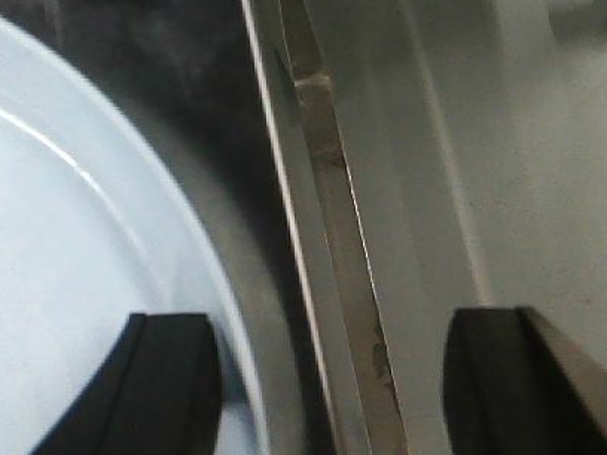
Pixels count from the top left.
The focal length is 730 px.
Is the grey concrete floor at x=566, y=127 less than 60 cm away from where the picture was taken? -> no
Need the closer of point x=264, y=382 and point x=420, y=128 to the camera. -> point x=264, y=382
Quick one: depth of point x=124, y=107? (in cm) Leave out the unit. -> 14.9
For this image, determine the depth of point x=112, y=195. (in cm) Leave out the unit. -> 14.1
What's the spatial distance between point x=264, y=382 and point x=326, y=433? (in cm) Leave out the unit. -> 1.4
